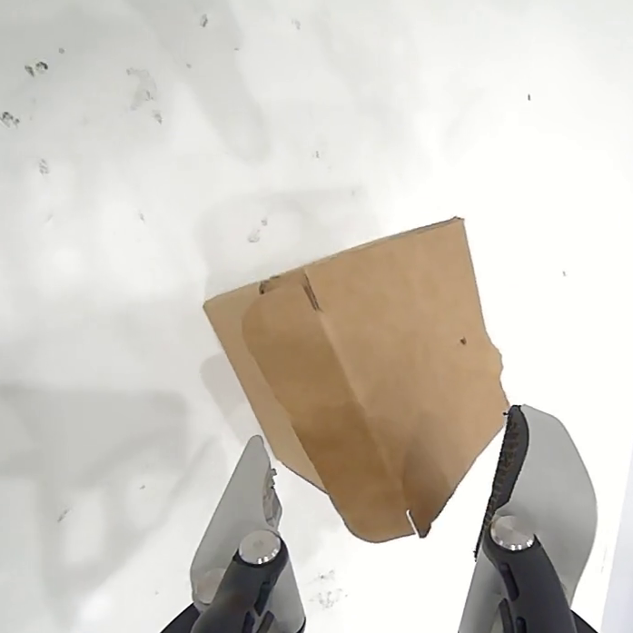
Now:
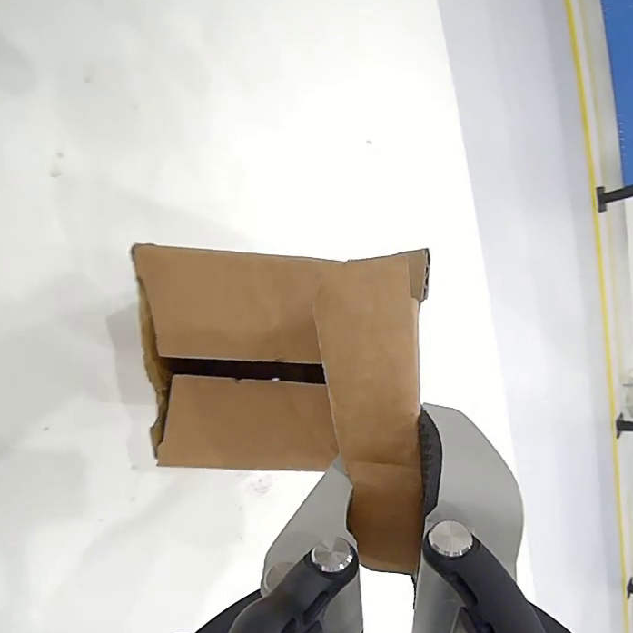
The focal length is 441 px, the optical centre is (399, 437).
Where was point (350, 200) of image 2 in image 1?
[522, 326]
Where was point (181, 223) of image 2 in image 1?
hidden
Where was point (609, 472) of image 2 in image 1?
out of view
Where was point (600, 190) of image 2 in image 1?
out of view
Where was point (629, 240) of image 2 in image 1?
out of view
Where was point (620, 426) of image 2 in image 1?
out of view
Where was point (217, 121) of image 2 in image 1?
hidden
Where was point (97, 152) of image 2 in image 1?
[300, 229]
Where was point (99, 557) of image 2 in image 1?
out of view
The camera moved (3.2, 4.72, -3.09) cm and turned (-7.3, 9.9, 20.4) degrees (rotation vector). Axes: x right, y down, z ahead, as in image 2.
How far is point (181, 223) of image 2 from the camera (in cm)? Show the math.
Same point in image 1: hidden, so can't triangulate
Depth by eye ≈ 23.9 cm
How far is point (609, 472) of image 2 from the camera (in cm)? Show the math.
Same point in image 1: out of view, so can't triangulate
Depth by eye ≈ 263.6 cm
